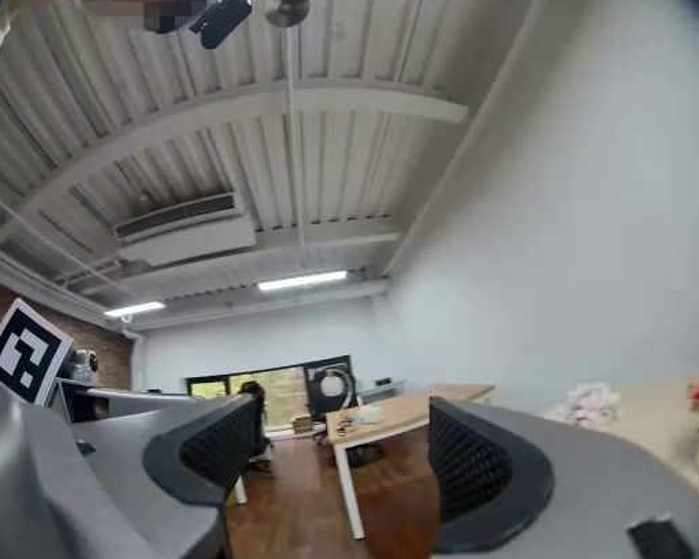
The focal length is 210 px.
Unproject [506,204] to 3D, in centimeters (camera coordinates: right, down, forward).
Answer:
(121.4, -58.6, 136.0)

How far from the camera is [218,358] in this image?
345.2cm

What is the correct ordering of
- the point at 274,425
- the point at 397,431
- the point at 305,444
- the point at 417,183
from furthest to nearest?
the point at 274,425, the point at 305,444, the point at 417,183, the point at 397,431

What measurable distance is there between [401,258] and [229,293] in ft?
10.196

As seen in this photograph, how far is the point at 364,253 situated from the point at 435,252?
5.017 feet

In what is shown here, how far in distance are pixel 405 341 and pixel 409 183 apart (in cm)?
236.1

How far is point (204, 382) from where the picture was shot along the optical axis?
333.5 cm

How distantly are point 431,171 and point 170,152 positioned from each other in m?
2.456

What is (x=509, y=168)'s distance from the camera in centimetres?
125.8

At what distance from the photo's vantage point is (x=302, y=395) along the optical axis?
3.562 m

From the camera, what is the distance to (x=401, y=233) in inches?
109.71

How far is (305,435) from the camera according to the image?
10.270 feet

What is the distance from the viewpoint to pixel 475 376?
1.845 m

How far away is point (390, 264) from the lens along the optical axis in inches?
133.38

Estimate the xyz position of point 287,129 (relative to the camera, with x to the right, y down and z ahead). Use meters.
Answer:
(-0.492, -1.257, 1.474)

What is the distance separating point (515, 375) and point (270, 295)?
3588mm

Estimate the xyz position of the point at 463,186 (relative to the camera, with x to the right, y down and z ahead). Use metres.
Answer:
(1.068, -0.875, 1.749)

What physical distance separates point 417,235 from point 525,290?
1.543m

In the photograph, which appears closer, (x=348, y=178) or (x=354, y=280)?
(x=348, y=178)

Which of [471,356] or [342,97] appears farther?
[471,356]

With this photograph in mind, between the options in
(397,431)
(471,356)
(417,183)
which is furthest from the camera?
(417,183)

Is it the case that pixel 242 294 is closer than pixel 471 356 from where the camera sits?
No

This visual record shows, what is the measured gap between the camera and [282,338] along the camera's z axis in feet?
12.354
